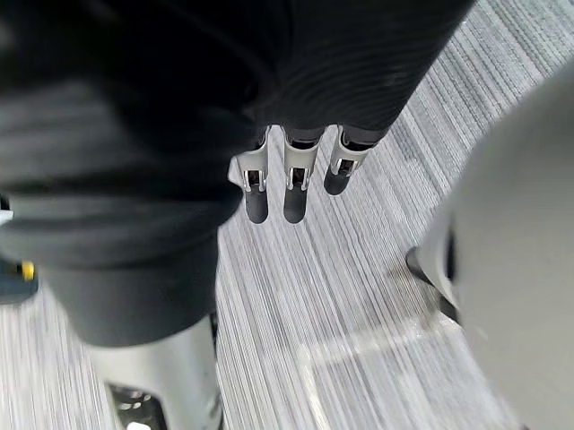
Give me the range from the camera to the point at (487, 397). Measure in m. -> 0.413
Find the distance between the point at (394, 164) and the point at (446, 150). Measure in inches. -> 3.5
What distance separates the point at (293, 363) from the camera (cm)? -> 56.5
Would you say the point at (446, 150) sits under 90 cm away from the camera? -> yes
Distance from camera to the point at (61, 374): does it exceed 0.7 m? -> yes
